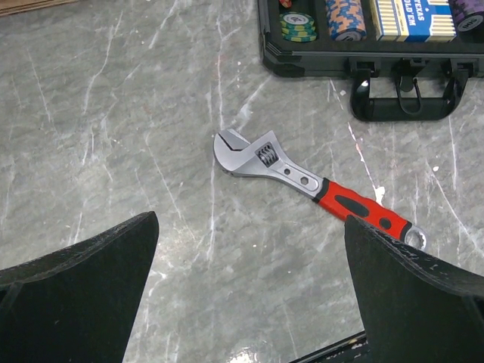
the green poker chip near (298, 22) left-right relation to gripper - Right.
the red-handled wrench z-depth - 343 mm.
the case handle L-R distance from jaws - 159 mm right.
forward distance from the jaw tips along the gripper's axis to the case handle - 220 mm.
